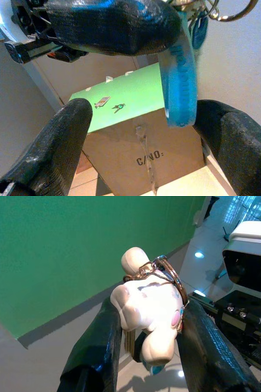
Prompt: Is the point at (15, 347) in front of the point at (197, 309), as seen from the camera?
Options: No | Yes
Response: No

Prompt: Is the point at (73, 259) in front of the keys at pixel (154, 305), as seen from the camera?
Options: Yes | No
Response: No

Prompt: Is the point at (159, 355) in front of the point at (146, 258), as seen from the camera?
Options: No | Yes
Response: Yes

